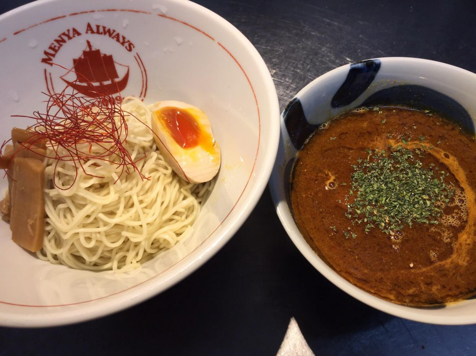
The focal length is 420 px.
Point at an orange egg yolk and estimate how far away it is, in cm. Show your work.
Position in the image: (183, 127)
Endpoints: (160, 109), (212, 145)
Size in pixels = √((212 − 160)² + (145 − 109)²) = 63 px
Real size ≈ 3.7 cm
Depth = focal length × real size / size in pixels = 420 × 3.7 / 63 = 24.7 cm
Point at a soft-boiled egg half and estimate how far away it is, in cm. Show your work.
Position in the image: (186, 140)
Endpoints: (161, 101), (210, 179)
Size in pixels = √((210 − 161)² + (179 − 101)²) = 92 px
Real size ≈ 5.3 cm
Depth = focal length × real size / size in pixels = 420 × 5.3 / 92 = 24.2 cm
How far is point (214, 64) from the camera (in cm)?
23.5
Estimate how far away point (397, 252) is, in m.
0.225
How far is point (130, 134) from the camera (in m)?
0.242
